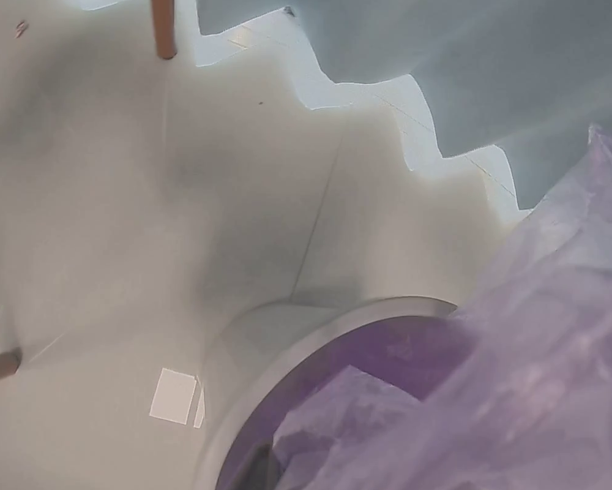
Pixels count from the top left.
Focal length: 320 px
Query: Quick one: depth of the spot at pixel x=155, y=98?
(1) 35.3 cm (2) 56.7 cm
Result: (1) 35.3 cm
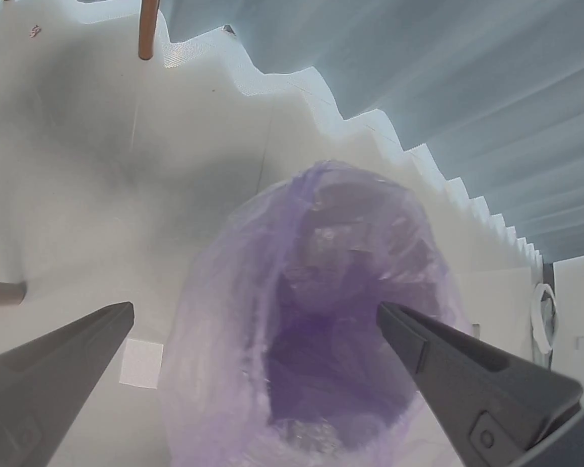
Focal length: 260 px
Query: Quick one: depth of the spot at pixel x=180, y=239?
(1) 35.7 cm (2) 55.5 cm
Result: (1) 35.7 cm
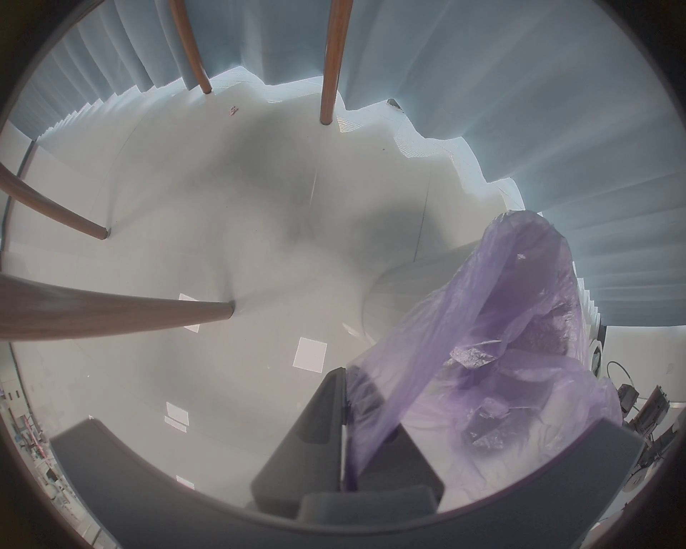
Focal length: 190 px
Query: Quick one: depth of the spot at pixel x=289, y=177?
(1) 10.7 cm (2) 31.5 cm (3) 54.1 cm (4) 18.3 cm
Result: (2) 31.5 cm
